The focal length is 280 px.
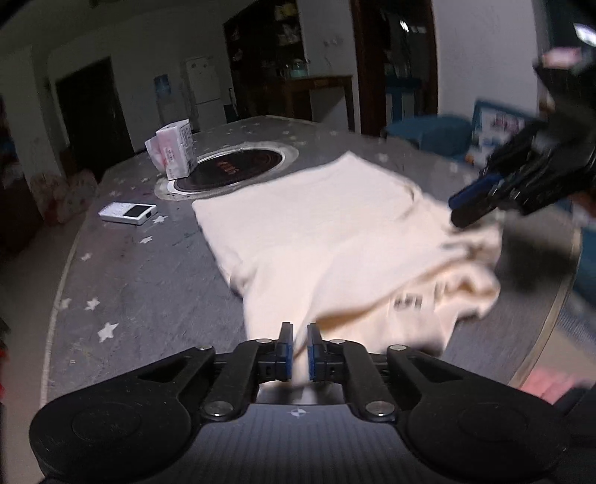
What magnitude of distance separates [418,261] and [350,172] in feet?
0.802

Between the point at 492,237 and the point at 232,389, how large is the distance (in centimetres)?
24.3

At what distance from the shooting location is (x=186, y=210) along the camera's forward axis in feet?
1.333

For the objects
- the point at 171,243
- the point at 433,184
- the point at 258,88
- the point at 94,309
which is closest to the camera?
the point at 94,309

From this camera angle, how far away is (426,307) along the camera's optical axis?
7.12 inches

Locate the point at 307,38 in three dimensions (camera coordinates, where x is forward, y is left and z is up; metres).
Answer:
(2.319, -0.088, 2.471)

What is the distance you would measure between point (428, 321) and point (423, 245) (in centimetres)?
8.8

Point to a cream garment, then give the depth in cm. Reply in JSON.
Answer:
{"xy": [317, 223], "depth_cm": 31.4}

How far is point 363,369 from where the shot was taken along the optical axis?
0.081 m

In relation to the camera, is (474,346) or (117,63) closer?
(474,346)

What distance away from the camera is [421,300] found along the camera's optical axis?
7.35 inches

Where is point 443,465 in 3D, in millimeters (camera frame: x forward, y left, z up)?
(38, -28, -40)

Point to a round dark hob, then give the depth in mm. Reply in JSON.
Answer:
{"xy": [231, 168], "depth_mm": 547}

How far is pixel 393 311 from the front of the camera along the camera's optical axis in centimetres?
18.2

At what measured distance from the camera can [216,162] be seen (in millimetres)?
602

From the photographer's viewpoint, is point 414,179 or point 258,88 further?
point 258,88

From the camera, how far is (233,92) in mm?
4088

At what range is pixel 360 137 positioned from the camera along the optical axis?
24.24 inches

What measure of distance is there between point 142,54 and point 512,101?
494.4cm
